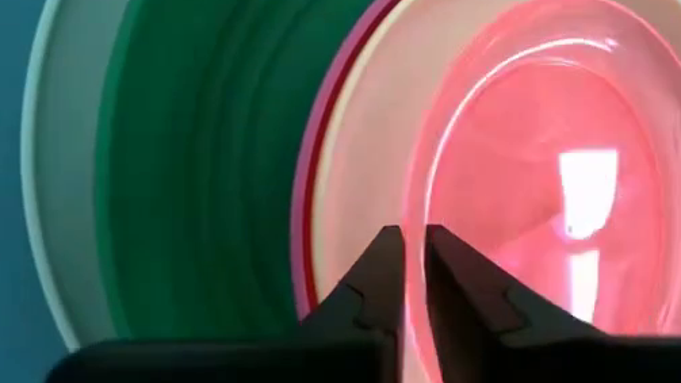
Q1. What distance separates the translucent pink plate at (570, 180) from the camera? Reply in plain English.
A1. The image puts the translucent pink plate at (570, 180) at a depth of 0.155 m.

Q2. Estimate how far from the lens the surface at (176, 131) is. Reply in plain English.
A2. The depth of the surface at (176, 131) is 0.119 m.

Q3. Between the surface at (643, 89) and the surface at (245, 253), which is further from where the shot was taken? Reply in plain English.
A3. Seen from the camera, of the surface at (245, 253) and the surface at (643, 89) the further one is the surface at (643, 89).

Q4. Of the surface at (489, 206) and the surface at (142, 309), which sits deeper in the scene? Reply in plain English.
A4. When the surface at (489, 206) and the surface at (142, 309) are compared by camera distance, the farther is the surface at (489, 206).

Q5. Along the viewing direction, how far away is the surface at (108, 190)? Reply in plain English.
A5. The surface at (108, 190) appears at a camera distance of 0.113 m.

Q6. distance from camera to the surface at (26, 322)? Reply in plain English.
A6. From the viewpoint of this photo, the surface at (26, 322) is 0.122 m away.

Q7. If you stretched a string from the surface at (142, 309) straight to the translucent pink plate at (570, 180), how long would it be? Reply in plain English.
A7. The straight-line distance between the surface at (142, 309) and the translucent pink plate at (570, 180) is 0.144 m.

